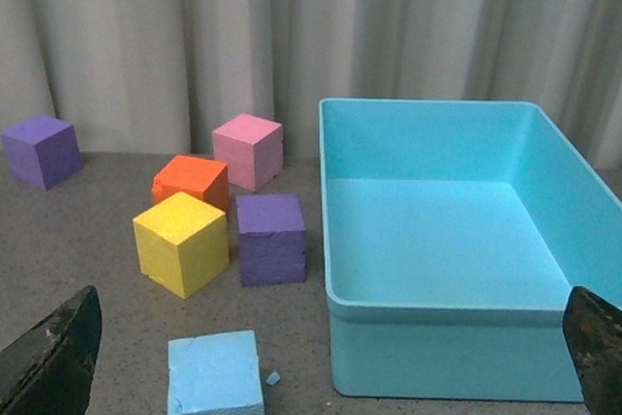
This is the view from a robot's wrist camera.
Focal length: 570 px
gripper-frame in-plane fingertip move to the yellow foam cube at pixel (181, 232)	left: 3.5 in; down: 8.3 in
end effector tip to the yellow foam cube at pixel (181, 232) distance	15.3 in
